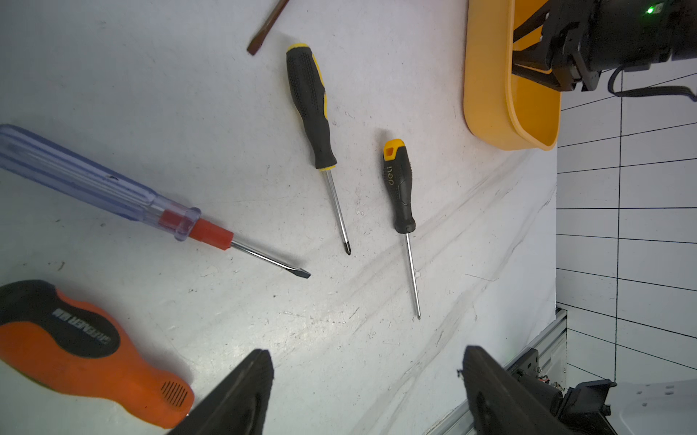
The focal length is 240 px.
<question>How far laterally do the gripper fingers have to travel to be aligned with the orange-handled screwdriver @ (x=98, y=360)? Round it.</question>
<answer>Left by 12 centimetres.</answer>
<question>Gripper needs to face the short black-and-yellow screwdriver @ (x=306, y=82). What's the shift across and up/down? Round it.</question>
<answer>Left by 4 centimetres / up by 9 centimetres.</answer>
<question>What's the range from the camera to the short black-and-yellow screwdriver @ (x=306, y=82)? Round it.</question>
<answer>About 17 centimetres.</answer>
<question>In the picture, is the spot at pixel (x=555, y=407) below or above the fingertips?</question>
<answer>Below.</answer>
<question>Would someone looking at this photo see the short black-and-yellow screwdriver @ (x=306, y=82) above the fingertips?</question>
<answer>Yes.</answer>
